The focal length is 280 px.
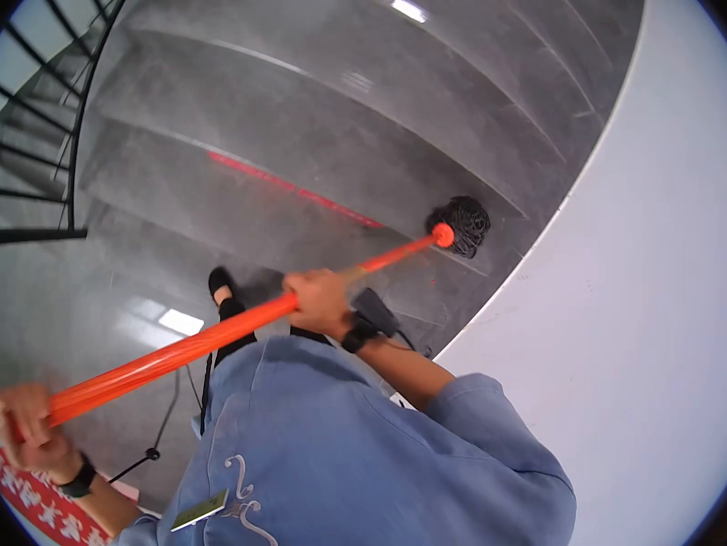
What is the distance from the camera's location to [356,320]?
36.0cm

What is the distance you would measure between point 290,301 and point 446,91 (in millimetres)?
848

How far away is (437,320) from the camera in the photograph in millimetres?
1194

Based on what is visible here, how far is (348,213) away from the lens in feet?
2.997

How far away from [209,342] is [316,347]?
11.31 inches

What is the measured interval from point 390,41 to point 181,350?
93.8cm

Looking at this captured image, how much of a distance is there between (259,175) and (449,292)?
91.1cm

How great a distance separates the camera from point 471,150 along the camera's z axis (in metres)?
0.846

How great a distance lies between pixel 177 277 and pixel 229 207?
41.0 cm

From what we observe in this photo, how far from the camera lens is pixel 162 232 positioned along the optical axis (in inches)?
31.93

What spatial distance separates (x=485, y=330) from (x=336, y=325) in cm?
85.1

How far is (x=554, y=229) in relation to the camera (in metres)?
0.855

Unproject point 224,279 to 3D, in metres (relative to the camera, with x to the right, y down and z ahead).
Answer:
(-0.535, 0.027, 0.979)

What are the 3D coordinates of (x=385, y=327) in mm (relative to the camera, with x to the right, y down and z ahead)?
(29, 71, 356)

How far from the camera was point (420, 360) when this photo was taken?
1.193ft

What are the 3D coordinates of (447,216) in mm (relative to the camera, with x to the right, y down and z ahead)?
(297, -199, 943)

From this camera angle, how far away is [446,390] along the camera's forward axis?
0.989 ft

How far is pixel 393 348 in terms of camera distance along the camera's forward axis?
1.200 feet
